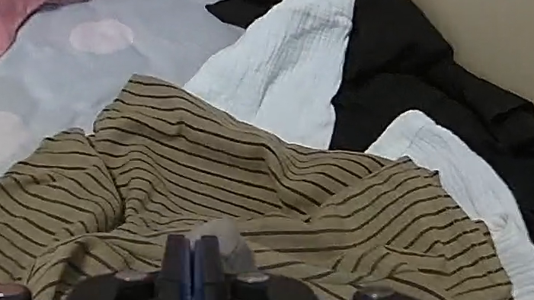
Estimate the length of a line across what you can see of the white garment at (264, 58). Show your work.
True size ~ 11.9 cm
Opposite edges: (220, 51), (341, 72)
Apparent size = sqrt((341 - 220)**2 + (72 - 51)**2) = 123 px
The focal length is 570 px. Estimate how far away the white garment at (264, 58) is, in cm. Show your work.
Depth = focal length * true size / apparent size = 570 * 11.9 / 123 = 55.1 cm
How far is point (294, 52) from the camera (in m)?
0.55
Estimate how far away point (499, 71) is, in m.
0.50
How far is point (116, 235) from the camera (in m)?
0.34
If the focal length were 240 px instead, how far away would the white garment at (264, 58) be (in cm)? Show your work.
Depth = focal length * true size / apparent size = 240 * 11.9 / 123 = 23.2 cm
